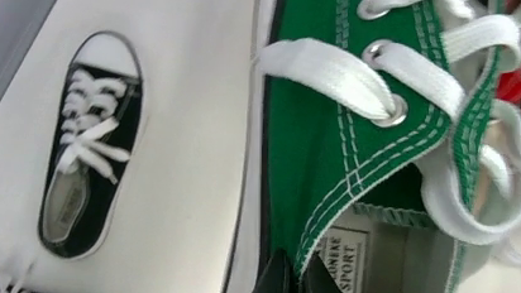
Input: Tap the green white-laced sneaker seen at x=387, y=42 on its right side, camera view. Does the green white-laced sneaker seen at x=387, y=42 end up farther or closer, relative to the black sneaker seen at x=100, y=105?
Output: Closer
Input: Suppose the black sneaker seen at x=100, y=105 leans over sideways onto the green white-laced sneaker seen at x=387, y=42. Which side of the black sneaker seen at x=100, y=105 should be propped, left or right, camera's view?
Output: Right
